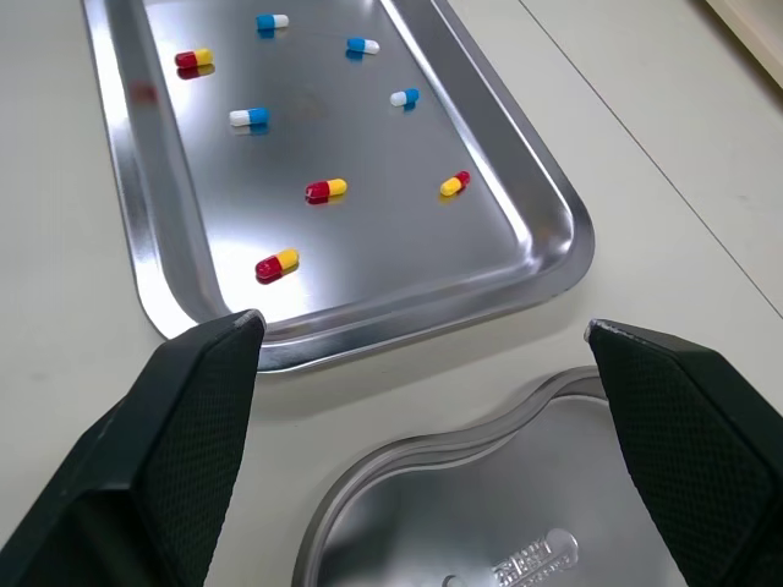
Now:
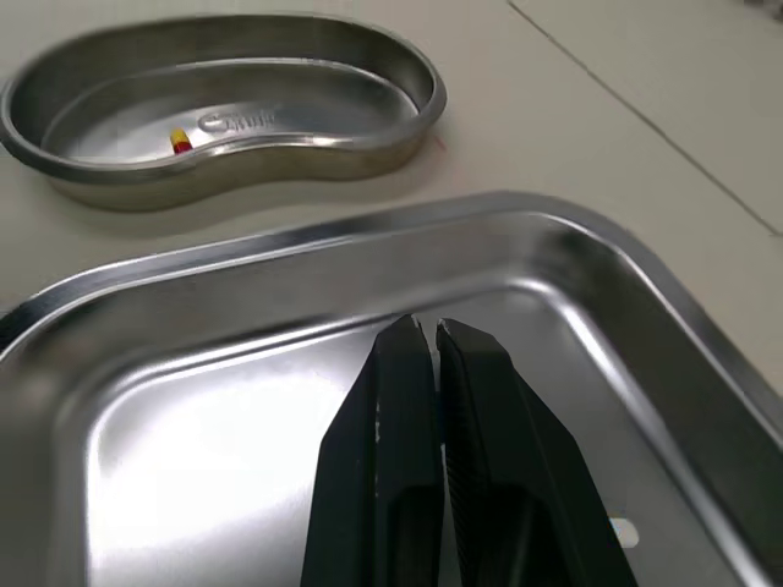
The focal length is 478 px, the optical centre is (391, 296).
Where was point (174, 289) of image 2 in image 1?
out of view
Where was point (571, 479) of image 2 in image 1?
on the gripper
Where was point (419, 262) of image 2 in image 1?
out of view
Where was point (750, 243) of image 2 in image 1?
out of view
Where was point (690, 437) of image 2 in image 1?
[413, 27]
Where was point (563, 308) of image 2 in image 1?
out of view
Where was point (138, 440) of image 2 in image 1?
out of view
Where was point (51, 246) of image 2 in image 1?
out of view
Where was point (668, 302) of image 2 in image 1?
out of view
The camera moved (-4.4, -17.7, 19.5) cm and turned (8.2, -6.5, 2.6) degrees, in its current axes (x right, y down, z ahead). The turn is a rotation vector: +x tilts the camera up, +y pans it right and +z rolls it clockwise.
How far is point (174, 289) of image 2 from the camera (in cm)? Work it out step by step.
Same point in image 1: out of view, so can't triangulate
Depth ≈ 13.2 cm
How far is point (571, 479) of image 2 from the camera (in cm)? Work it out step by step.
Same point in image 1: it moves with the camera, so can't triangulate
Depth ≈ 6.3 cm
